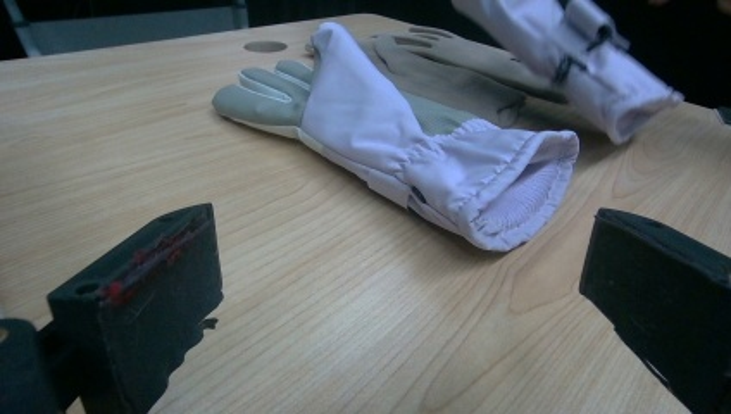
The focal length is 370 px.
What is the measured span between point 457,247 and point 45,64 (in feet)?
1.371

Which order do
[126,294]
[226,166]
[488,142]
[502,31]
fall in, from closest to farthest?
[126,294] → [488,142] → [226,166] → [502,31]

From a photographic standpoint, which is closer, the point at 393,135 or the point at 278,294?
the point at 278,294

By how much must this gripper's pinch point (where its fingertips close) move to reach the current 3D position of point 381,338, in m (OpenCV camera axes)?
(-0.004, 0.044, 0.030)

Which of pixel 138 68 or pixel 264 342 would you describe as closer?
pixel 264 342

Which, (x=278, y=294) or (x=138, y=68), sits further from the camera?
(x=138, y=68)

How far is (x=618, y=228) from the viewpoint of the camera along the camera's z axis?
79 millimetres

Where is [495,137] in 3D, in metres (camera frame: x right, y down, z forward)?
(0.065, -0.034, 0.183)

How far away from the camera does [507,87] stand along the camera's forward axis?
347mm

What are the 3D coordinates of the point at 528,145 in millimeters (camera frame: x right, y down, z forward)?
(77, -28, 174)

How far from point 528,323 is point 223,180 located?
17.6 cm

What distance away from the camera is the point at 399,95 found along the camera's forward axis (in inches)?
8.49

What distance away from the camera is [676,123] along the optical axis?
1.064ft

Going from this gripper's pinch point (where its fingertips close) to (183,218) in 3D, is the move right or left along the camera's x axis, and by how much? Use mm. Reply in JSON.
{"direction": "left", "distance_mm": 47}

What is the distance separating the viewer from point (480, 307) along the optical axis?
0.515 ft

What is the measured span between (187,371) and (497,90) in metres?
0.323

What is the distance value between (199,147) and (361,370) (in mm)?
185

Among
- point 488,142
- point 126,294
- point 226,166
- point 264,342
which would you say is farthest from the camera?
point 226,166

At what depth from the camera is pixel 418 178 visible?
7.19 inches

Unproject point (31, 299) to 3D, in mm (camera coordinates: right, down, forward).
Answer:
(-131, 37, 146)

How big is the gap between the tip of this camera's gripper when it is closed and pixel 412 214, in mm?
94

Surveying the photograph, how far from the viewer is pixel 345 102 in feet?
0.727

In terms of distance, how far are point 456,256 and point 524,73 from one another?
10.98 inches

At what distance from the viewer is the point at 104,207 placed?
0.193 metres

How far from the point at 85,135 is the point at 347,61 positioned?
0.185 meters

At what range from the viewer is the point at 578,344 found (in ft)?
0.478

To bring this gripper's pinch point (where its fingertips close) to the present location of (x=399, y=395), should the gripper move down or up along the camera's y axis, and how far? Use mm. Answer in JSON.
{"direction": "down", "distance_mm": 57}
